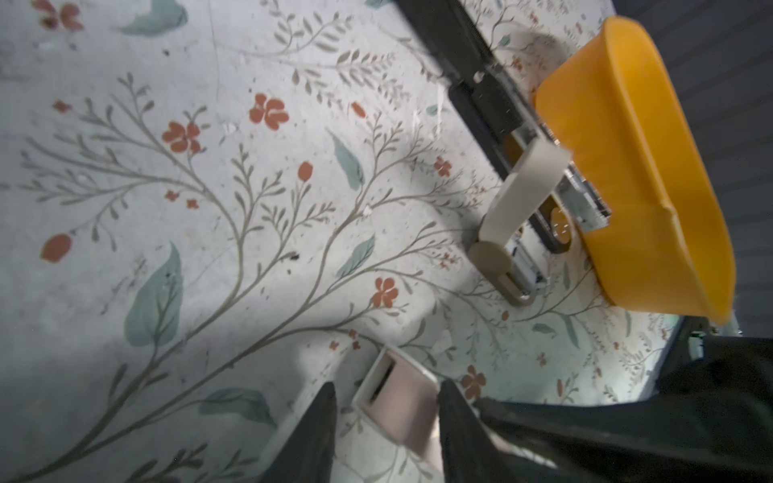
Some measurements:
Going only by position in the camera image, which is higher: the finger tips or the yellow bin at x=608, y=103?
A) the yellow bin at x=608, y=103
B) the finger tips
A)

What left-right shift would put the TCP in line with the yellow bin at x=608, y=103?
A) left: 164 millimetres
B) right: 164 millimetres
B)

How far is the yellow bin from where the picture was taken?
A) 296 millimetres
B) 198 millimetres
B)

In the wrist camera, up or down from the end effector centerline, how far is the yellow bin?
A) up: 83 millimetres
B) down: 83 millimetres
A)

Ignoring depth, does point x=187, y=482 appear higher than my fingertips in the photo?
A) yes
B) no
B)

